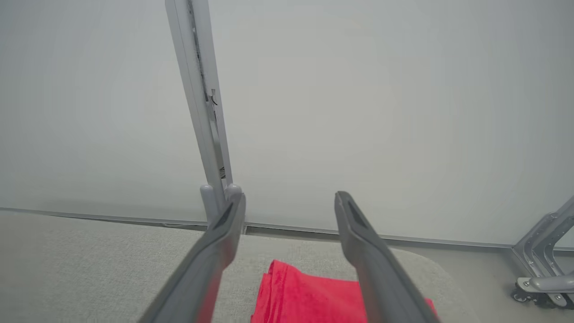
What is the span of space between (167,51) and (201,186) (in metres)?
0.339

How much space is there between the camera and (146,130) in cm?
54.4

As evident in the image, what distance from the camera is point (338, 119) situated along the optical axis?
47.0 cm

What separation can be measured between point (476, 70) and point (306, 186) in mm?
414

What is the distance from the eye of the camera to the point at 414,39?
366 millimetres

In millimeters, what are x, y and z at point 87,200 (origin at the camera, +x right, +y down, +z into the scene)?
(-676, 72, 728)

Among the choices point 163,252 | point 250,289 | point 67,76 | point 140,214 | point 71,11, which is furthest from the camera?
point 140,214

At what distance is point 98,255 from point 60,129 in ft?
1.660

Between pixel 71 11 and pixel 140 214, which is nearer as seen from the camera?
pixel 71 11

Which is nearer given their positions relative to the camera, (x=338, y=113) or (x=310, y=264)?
(x=310, y=264)

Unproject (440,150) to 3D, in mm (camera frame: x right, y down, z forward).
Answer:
(334, -63, 475)

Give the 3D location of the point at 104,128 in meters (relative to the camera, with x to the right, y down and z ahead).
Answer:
(-0.468, -0.132, 0.556)

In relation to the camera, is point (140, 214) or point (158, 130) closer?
point (158, 130)

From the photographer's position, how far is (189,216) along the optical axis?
70.7 cm

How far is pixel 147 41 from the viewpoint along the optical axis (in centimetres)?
42.4

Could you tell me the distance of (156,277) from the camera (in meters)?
0.277

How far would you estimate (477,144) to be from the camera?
0.455 meters

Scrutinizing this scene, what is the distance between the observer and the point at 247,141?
0.538 meters

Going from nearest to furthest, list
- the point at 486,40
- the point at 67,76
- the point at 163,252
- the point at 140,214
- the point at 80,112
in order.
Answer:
the point at 163,252
the point at 486,40
the point at 67,76
the point at 80,112
the point at 140,214

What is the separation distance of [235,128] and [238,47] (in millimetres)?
170

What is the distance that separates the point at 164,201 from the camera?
688 mm

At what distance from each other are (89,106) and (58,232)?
1.141 ft

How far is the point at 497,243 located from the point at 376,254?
805mm
